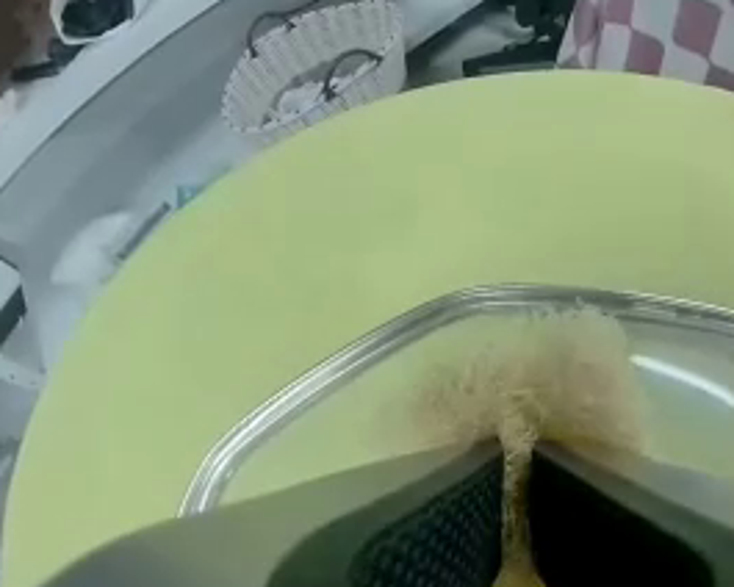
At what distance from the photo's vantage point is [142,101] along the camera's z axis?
1.380 meters

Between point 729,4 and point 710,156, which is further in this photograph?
point 729,4

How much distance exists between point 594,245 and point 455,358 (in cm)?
7.7

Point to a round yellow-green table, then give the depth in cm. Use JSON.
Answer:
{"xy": [538, 184], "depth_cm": 17.9}

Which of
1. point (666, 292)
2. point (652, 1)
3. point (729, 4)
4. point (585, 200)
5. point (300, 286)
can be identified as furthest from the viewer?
point (652, 1)

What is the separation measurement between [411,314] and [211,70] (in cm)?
159.2

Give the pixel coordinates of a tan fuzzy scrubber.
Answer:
(522, 369)

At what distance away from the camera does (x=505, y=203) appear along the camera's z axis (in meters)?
0.181

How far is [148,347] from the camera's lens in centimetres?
21.6

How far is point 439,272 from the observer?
0.587 ft

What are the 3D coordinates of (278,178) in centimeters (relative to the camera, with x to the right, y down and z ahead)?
(-5.0, -6.2, 23.3)

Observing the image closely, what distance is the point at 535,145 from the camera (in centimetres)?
18.8

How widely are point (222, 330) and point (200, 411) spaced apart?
37mm

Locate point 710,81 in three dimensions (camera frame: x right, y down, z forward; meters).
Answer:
(0.490, -0.314, 0.424)

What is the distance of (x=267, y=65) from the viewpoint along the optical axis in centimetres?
99.0

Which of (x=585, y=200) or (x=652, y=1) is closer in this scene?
(x=585, y=200)

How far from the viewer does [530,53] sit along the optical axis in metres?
1.160

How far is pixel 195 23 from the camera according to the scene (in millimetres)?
1310

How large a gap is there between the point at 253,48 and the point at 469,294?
1.037 meters
